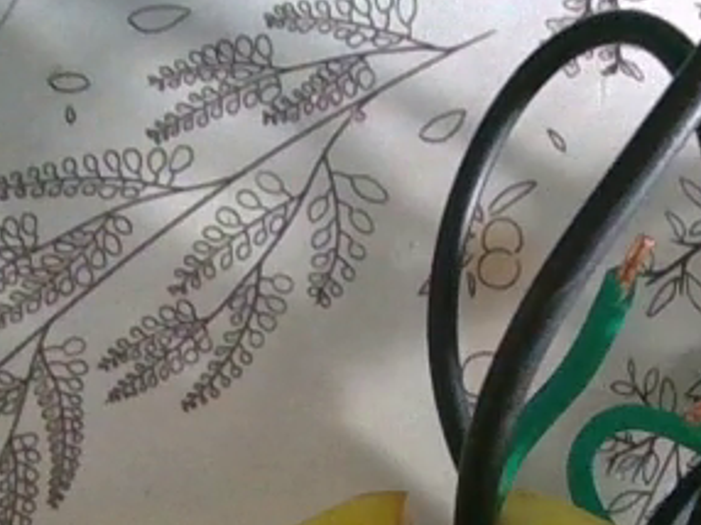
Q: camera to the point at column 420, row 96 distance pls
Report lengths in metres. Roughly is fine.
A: 0.12 metres
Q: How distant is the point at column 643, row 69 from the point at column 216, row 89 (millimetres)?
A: 55 millimetres
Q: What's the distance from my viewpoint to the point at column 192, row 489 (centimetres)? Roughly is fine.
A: 11 centimetres
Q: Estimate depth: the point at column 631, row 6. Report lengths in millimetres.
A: 123 millimetres
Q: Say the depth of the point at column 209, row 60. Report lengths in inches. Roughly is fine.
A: 5 inches
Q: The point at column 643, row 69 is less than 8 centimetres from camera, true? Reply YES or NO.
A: NO
